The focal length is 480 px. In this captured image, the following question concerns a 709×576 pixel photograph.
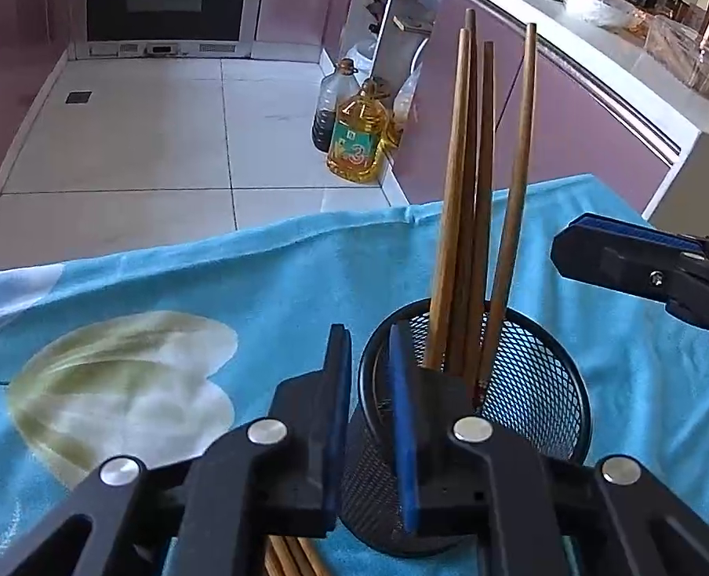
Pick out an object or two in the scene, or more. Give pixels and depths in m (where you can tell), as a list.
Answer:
- black mesh holder (531, 399)
- blue floral cloth (51, 335): 0.235 m

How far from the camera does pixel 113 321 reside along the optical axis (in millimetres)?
254

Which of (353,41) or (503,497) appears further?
(353,41)

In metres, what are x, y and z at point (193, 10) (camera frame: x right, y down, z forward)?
(-0.764, -1.248, 1.869)

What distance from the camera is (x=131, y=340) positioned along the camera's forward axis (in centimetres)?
25.2

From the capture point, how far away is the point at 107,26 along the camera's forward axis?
1792 millimetres

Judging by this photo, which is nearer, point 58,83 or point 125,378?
point 125,378

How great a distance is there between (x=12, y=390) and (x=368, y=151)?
1.472 meters

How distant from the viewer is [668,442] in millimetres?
269

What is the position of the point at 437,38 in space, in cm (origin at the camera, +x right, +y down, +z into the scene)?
(22.3, -66.8, 116.4)

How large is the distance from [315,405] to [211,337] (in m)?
0.188

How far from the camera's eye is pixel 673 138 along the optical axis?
544mm

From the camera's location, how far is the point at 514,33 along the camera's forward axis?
33.38 inches

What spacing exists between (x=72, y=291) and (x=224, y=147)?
149.7 cm

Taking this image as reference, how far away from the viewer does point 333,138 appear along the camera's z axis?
1.568 metres

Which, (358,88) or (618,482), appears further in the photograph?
(358,88)

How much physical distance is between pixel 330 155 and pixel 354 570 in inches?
61.04

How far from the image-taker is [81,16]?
1691mm
